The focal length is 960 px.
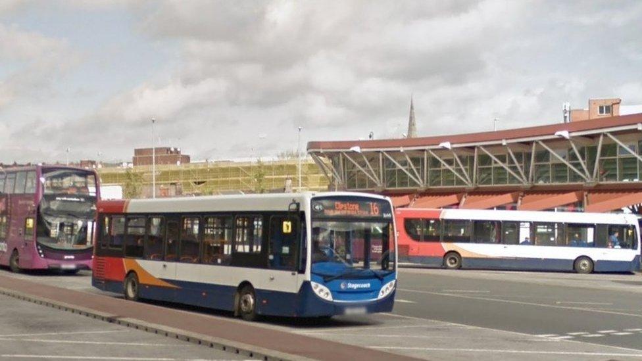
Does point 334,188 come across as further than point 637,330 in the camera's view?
Yes

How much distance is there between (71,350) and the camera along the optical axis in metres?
14.7

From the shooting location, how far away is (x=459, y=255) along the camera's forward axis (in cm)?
4491

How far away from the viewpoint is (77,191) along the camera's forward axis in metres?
34.4

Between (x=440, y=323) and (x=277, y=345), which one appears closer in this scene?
(x=277, y=345)

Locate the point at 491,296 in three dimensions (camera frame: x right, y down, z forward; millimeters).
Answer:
(4844, 3317, 27438)

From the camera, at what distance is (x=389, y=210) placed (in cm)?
1950

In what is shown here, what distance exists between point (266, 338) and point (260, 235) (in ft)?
12.3

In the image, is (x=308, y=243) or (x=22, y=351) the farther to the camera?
(x=308, y=243)

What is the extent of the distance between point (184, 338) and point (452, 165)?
172 ft

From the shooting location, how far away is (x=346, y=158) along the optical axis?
249 ft

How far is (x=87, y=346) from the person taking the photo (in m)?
15.2

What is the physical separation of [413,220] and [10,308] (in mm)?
25968

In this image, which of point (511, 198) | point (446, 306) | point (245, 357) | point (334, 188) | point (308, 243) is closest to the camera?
point (245, 357)

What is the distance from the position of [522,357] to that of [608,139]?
42.2m

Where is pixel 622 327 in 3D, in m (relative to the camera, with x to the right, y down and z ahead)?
(6.15, 3.00, 19.62)

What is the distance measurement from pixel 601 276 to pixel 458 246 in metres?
6.54

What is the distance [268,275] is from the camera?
18.9m

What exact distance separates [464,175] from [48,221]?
3714 centimetres

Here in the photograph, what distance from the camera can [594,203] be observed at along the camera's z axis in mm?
53906

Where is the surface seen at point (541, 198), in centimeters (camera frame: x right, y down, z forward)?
(1333, 111, 5816)

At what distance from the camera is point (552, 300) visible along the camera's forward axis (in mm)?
26859

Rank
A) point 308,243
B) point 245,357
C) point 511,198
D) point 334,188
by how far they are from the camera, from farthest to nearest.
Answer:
1. point 334,188
2. point 511,198
3. point 308,243
4. point 245,357
